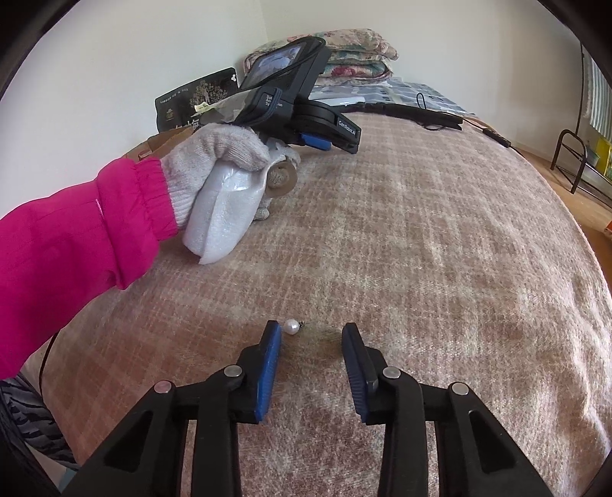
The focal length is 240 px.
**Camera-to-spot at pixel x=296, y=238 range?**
0.18 meters.

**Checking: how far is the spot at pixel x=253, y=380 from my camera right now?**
0.07 meters.

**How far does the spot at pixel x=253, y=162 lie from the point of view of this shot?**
0.16 meters.

